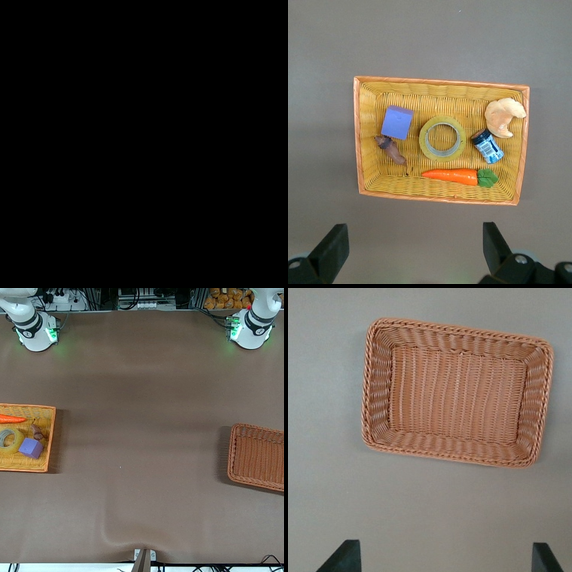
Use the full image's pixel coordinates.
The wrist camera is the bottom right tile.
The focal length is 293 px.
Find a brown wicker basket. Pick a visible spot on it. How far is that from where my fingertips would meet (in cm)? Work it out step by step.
Where the fingertips would meet: at (447, 558), depth ≈ 16.4 cm
Brown wicker basket: at (456, 329), depth ≈ 52.6 cm
Forward = object depth - fingertip depth = 52.6 - 16.4 = 36.2 cm
Right of the fingertips ≈ -0.6 cm
Down from the fingertips ≈ -27.7 cm
Total distance = √(forward² + right² + down²) = √(36.2² + (-0.6)² + (-27.7)²) = 45.6 cm
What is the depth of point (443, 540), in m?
0.666
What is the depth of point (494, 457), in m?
0.579
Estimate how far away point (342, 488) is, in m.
0.643
